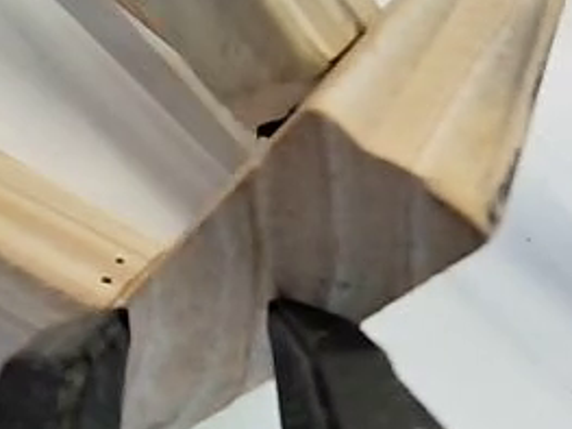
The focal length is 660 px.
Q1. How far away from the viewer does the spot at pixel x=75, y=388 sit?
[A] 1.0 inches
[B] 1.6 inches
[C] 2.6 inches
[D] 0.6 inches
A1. C

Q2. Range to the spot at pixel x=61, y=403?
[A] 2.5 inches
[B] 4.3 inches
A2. A

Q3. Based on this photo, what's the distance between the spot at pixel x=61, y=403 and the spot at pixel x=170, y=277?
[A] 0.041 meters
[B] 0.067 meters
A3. A

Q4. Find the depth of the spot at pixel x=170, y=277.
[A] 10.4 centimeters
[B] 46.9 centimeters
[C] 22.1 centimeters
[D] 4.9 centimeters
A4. A

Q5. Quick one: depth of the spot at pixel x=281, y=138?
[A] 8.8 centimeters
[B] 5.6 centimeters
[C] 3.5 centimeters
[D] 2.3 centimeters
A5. A

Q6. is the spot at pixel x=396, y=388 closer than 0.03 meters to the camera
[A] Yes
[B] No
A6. B

